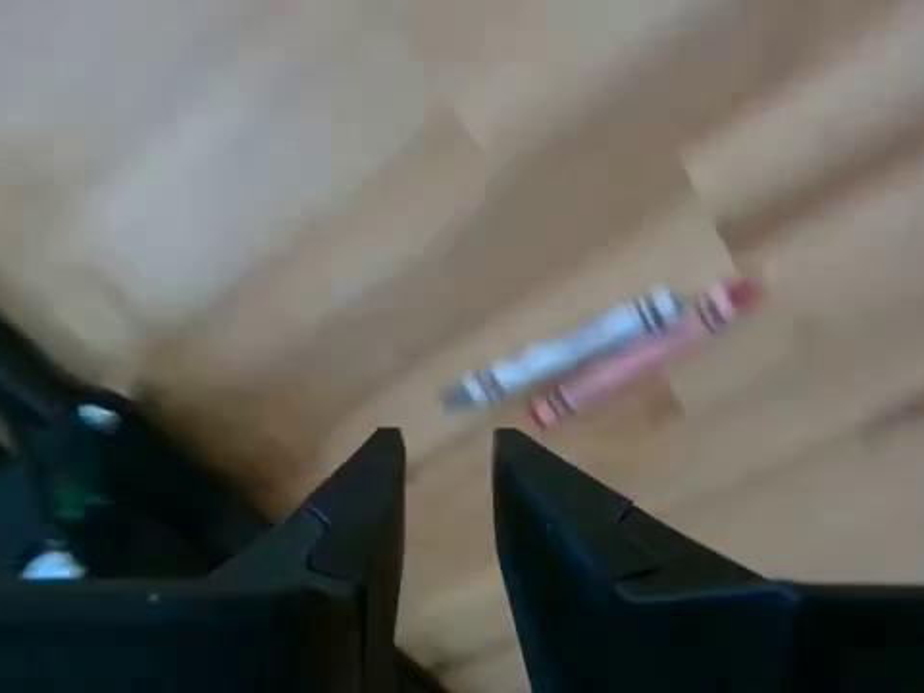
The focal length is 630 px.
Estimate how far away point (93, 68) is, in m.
0.18
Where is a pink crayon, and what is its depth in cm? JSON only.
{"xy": [728, 299], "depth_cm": 21.5}
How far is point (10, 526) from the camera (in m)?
0.24
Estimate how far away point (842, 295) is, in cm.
21.2
